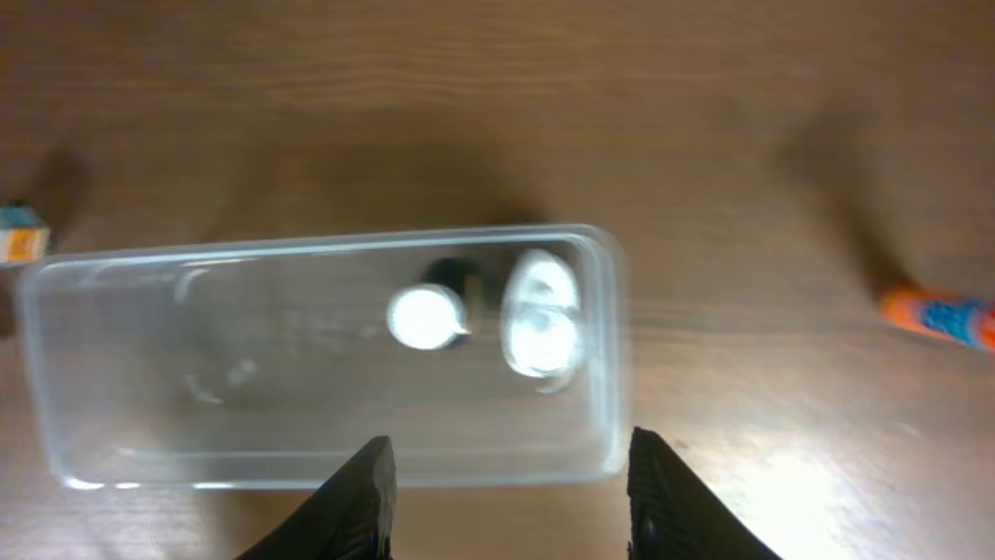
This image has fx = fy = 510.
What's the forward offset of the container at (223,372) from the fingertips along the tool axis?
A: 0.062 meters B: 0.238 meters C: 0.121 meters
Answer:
B
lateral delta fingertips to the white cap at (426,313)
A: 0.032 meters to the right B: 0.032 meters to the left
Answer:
B
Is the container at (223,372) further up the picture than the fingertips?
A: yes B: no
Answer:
A
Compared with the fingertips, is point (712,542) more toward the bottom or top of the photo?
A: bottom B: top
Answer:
A
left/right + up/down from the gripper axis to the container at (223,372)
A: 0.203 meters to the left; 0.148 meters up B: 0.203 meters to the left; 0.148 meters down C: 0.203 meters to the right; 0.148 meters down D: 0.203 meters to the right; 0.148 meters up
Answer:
B
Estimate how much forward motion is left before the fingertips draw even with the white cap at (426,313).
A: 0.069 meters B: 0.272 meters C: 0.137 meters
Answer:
C
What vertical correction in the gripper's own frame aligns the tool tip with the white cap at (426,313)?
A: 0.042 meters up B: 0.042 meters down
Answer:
B
